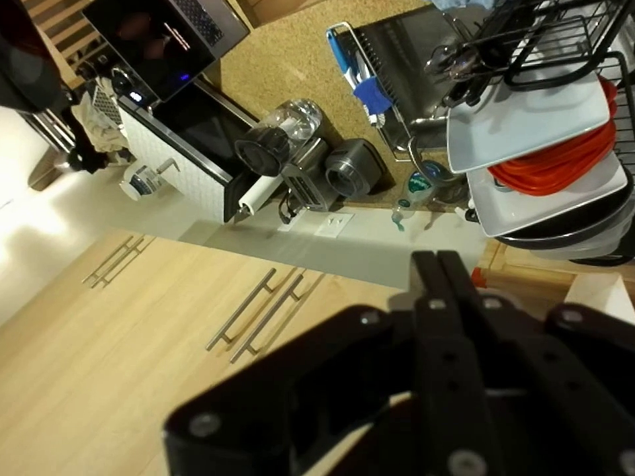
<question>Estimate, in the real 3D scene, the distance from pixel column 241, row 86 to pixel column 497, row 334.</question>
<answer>Approx. 1.75 m.</answer>
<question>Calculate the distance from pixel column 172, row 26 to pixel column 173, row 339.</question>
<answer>Approx. 1.10 m.</answer>
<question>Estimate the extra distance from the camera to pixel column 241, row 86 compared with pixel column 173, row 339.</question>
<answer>Approx. 0.70 m.</answer>
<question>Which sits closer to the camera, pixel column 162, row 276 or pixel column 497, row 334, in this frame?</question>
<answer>Pixel column 497, row 334.</answer>
